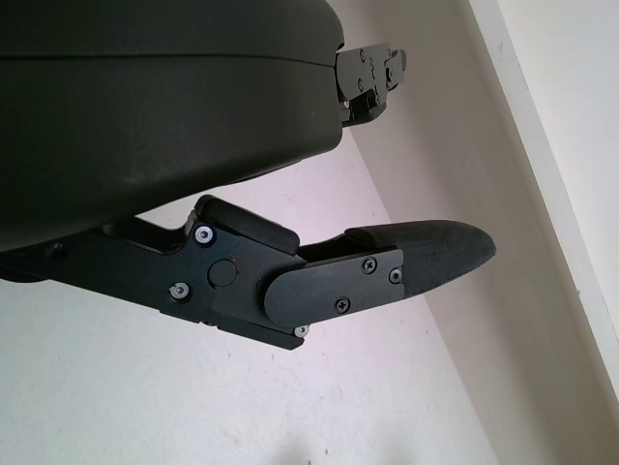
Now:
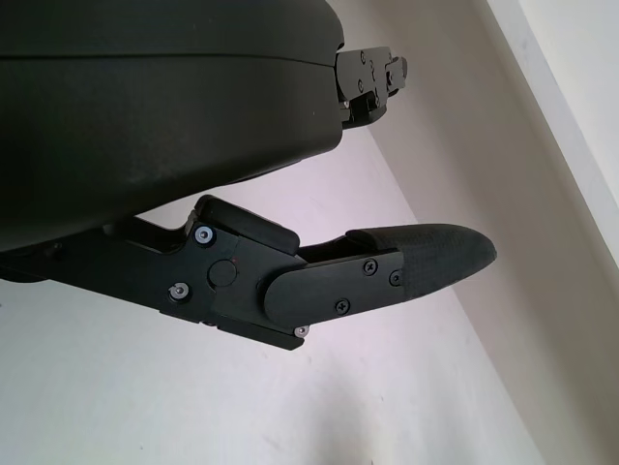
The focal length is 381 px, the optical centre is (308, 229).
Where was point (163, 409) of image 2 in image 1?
[130, 410]
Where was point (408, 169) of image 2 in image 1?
[382, 161]
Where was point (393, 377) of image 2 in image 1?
[351, 369]
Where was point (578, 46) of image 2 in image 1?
[550, 54]
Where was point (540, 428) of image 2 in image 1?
[486, 410]
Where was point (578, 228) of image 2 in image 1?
[536, 228]
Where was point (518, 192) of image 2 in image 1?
[484, 190]
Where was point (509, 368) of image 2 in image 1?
[463, 356]
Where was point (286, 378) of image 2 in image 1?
[249, 375]
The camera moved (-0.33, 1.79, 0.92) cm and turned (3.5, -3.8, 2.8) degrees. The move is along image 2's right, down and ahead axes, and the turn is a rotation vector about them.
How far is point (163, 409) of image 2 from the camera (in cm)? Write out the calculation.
Match in image 1: (130, 410)
Lens distortion: small
Corrected for the turn = (130, 410) rotated by (-3.5, 3.8, -2.8) degrees = (164, 442)
Parallax in y = 442 - 409 = 33 px
Pixels from centre = 442 - 229 = 213 px
Depth = (focal length * move down - pixels from centre * move ahead) / parallax = (381 * 1.79 - 213 * 0.92) / 33 = (681.99 - 195.96) / 33 = 486.03 / 33 = 14.7 cm
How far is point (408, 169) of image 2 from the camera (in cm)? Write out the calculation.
Match in image 1: (382, 161)
Lens distortion: small
Corrected for the turn = (382, 161) rotated by (-3.5, 3.8, -2.8) degrees = (405, 180)
Parallax in y = 180 - 169 = 11 px
Pixels from centre = 180 - 229 = -49 px
Depth = (focal length * move down - pixels from centre * move ahead) / parallax = (381 * 1.79 - (-49) * 0.92) / 11 = (681.99 - (-45.08)) / 11 = 727.07 / 11 = 66.1 cm
